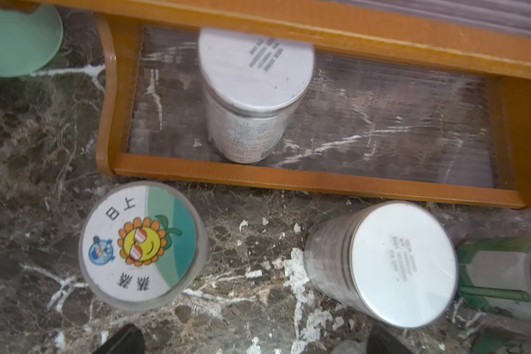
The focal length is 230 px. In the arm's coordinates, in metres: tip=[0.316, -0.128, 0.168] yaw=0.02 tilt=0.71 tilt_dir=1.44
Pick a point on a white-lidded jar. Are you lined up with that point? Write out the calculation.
White-lidded jar: at (256, 71)
Going straight down, the gripper lands at: (234, 292)
Offset right in the picture ≈ 0.007 m
Offset up in the picture ≈ 0.146 m
Picture right, in the arm's axes = (cos(yaw), sin(yaw)) = (cos(0.02), sin(0.02)) = (1.000, 0.020)
Picture up, in the arm's axes = (-sin(yaw), cos(yaw)) = (-0.020, 1.000)
Move = offset right * picture right + offset up * picture up = 0.007 * (1.000, 0.020) + 0.146 * (-0.020, 1.000) = (0.004, 0.146) m
Goal = tip + move = (0.316, -0.128) + (0.004, 0.146) = (0.320, 0.018) m
Length of the move = sqrt(0.004^2 + 0.146^2) = 0.146 m
Lined up (within 0.02 m)? 0.146 >= 0.02, so no
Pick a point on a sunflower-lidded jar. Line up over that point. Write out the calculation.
Sunflower-lidded jar: at (143, 237)
Going straight down, the gripper lands at: (234, 292)
Offset right in the picture ≈ -0.068 m
Offset up in the picture ≈ 0.043 m
Picture right, in the arm's axes = (cos(yaw), sin(yaw)) = (cos(0.02), sin(0.02)) = (1.000, 0.020)
Picture up, in the arm's axes = (-sin(yaw), cos(yaw)) = (-0.020, 1.000)
Move = offset right * picture right + offset up * picture up = -0.068 * (1.000, 0.020) + 0.043 * (-0.020, 1.000) = (-0.069, 0.042) m
Goal = tip + move = (0.316, -0.128) + (-0.069, 0.042) = (0.247, -0.086) m
Length of the move = sqrt((-0.069)^2 + 0.042^2) = 0.081 m
Lined up already (within 0.02 m)? 0.081 >= 0.02, so no
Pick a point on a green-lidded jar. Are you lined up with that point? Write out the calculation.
Green-lidded jar: at (527, 278)
Going straight down, the gripper lands at: (234, 292)
Offset right in the picture ≈ 0.262 m
Offset up in the picture ≈ 0.014 m
Picture right, in the arm's axes = (cos(yaw), sin(yaw)) = (cos(0.02), sin(0.02)) = (1.000, 0.020)
Picture up, in the arm's axes = (-sin(yaw), cos(yaw)) = (-0.020, 1.000)
Move = offset right * picture right + offset up * picture up = 0.262 * (1.000, 0.020) + 0.014 * (-0.020, 1.000) = (0.262, 0.019) m
Goal = tip + move = (0.316, -0.128) + (0.262, 0.019) = (0.578, -0.109) m
Length of the move = sqrt(0.262^2 + 0.019^2) = 0.263 m
Lined up (within 0.02 m)? 0.263 >= 0.02, so no
